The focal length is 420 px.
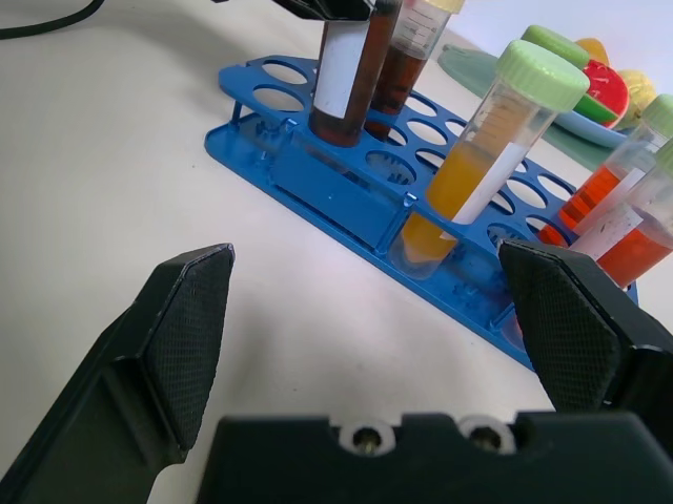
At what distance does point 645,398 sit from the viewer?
2.36 inches

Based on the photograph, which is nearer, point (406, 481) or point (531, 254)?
point (406, 481)

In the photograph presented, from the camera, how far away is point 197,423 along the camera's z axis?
76mm

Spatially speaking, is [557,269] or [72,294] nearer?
[557,269]

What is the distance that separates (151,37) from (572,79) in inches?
10.95

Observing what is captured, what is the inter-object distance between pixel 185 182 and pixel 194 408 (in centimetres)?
16.3

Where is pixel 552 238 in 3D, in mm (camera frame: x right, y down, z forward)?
(123, -7, 228)

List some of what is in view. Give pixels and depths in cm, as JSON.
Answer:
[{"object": "rack", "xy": [314, 174], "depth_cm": 21.0}]

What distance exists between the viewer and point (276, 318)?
0.176m

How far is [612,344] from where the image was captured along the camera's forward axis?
0.202 ft

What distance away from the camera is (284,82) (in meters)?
0.232

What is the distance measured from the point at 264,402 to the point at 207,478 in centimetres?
10.9

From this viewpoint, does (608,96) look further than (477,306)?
Yes

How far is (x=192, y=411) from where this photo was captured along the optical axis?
73mm

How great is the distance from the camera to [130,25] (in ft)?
0.968

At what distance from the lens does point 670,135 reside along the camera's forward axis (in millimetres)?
195

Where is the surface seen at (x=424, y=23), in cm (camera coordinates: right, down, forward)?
(4.8, -11.9, 21.2)

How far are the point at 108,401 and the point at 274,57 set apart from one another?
9.26 inches
